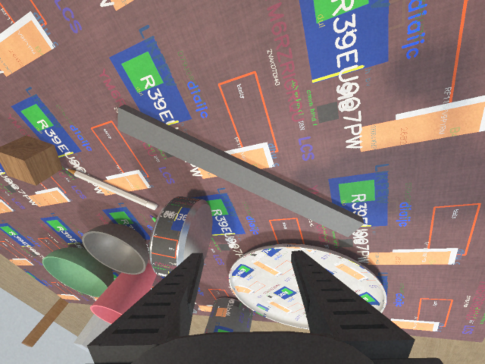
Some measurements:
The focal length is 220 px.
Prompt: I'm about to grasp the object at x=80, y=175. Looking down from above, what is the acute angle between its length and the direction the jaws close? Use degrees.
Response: 22

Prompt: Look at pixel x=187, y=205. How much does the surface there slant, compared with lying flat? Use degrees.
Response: 79

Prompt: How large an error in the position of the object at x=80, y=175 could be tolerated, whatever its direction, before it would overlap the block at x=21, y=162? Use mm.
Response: 10

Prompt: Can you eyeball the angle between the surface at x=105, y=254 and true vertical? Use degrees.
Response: 22

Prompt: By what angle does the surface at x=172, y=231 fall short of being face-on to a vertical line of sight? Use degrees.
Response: 58

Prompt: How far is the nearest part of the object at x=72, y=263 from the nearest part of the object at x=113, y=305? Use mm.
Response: 18

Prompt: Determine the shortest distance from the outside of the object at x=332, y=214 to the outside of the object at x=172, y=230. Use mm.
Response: 32

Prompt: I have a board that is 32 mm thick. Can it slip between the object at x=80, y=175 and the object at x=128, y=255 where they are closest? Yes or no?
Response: Yes.

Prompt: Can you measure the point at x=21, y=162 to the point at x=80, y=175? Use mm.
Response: 54

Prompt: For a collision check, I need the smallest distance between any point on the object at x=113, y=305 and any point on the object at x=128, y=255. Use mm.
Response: 13

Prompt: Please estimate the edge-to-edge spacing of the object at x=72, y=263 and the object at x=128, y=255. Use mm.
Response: 39

